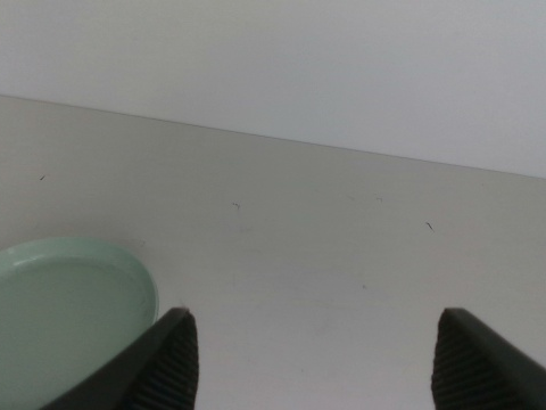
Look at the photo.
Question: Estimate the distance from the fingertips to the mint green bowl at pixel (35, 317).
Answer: 41.0 cm

